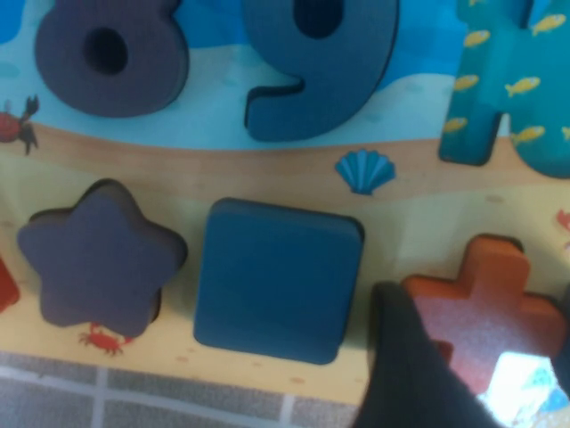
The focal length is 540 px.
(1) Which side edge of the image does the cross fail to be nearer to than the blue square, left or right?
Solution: Left.
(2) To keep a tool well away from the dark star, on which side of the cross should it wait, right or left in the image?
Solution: Right.
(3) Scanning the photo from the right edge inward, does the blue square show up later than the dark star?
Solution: No.
